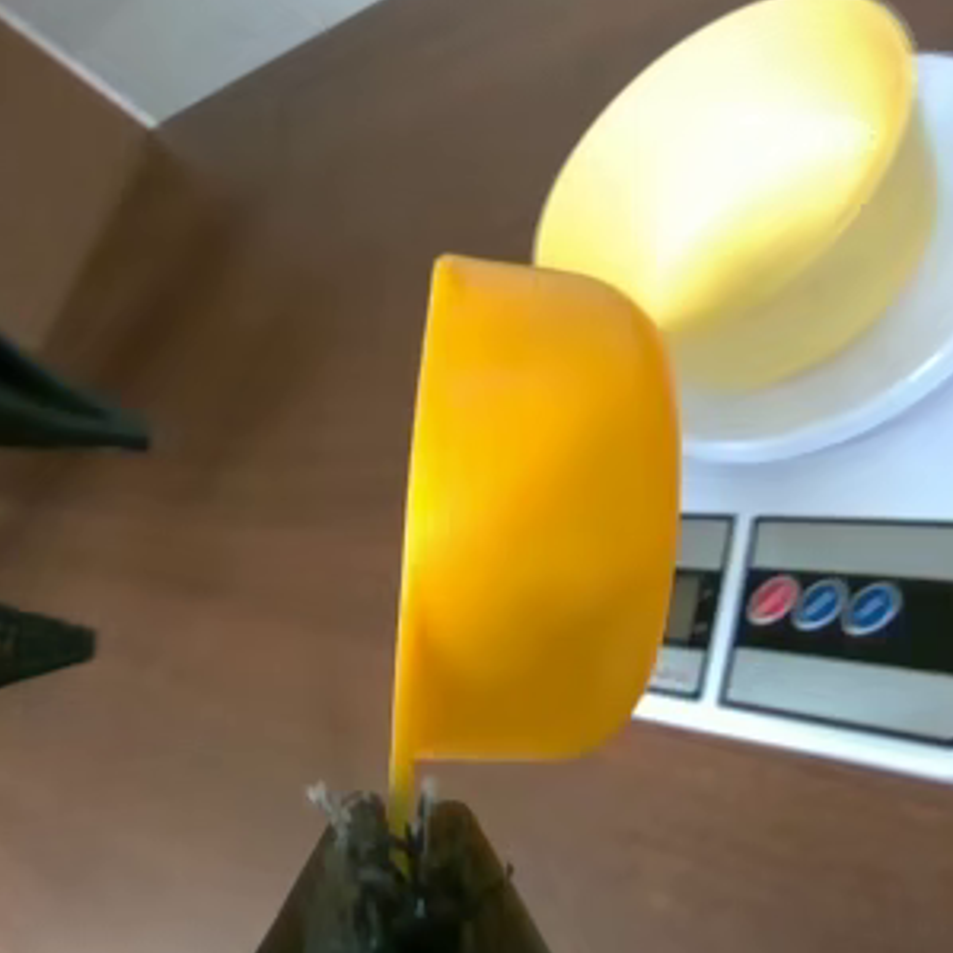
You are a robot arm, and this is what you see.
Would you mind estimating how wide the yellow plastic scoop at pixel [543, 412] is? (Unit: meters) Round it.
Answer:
about 0.03 meters
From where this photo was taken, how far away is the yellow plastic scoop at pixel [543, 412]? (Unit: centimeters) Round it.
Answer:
about 11 centimeters
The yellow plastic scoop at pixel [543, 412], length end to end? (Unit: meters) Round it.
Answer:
about 0.05 meters
